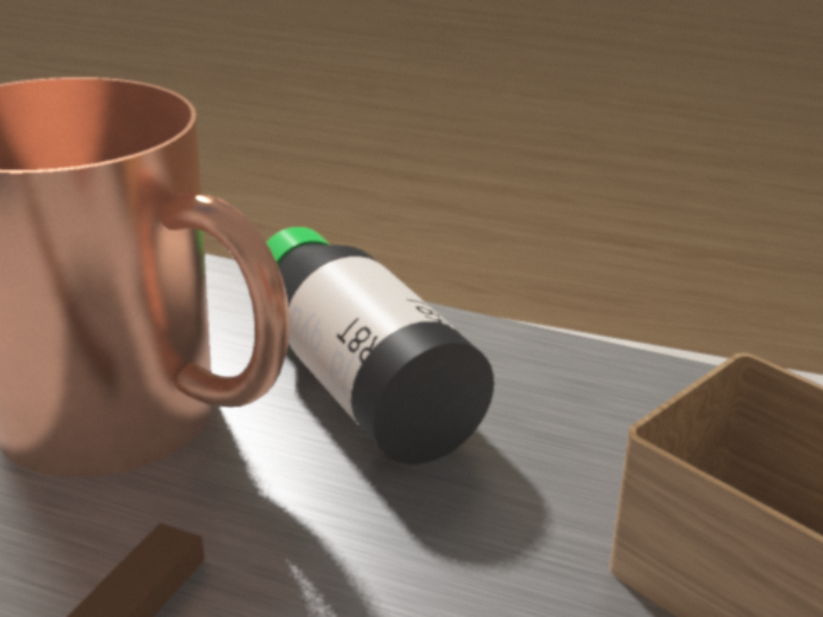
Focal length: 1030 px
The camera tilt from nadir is 60°.
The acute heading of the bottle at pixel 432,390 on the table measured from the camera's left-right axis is 61°.
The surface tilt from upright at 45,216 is 2°.
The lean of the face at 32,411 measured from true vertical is 2°.
